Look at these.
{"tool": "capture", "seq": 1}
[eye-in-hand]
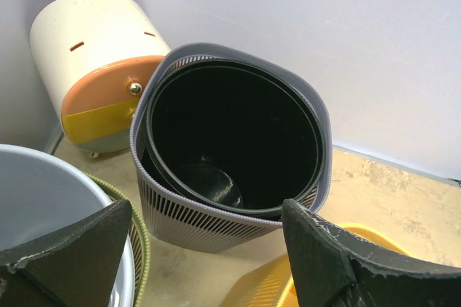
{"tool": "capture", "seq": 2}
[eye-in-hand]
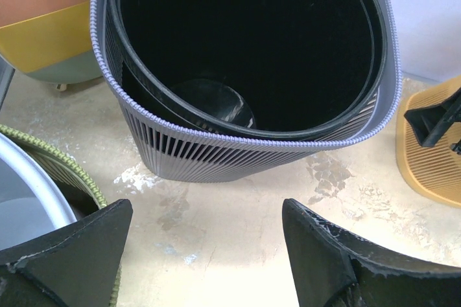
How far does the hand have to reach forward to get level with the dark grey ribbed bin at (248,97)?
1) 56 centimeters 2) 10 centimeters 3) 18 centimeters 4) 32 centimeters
4

